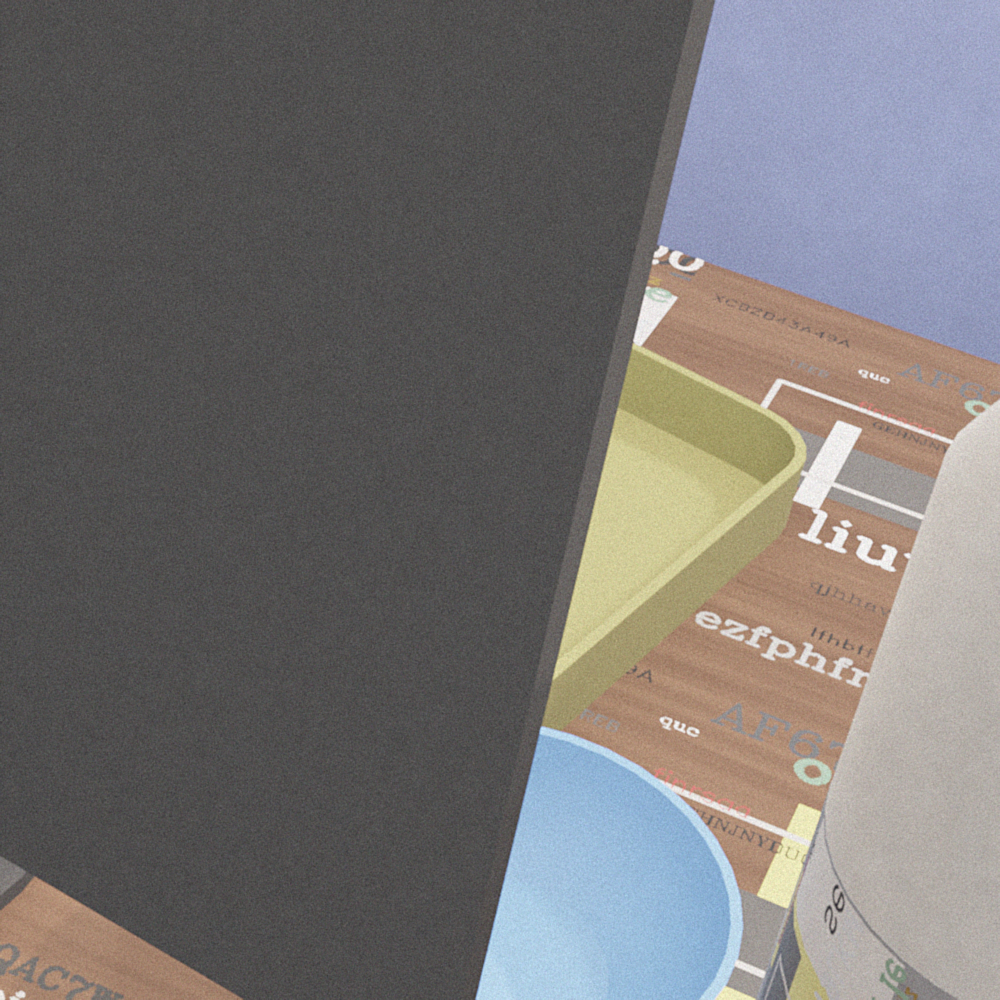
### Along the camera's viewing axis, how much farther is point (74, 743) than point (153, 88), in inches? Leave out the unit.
3.3

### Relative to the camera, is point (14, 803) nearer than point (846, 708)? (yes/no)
Yes

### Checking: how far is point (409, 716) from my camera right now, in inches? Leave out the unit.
14.9

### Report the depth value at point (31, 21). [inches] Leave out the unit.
13.9

